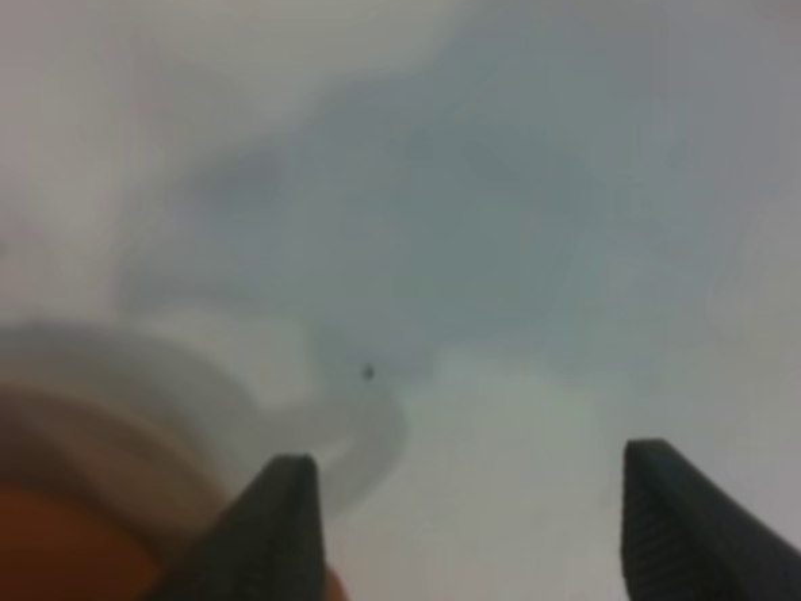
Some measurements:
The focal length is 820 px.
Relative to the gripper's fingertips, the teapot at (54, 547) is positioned 7.6 cm to the left, 3.8 cm down and 3.3 cm forward.
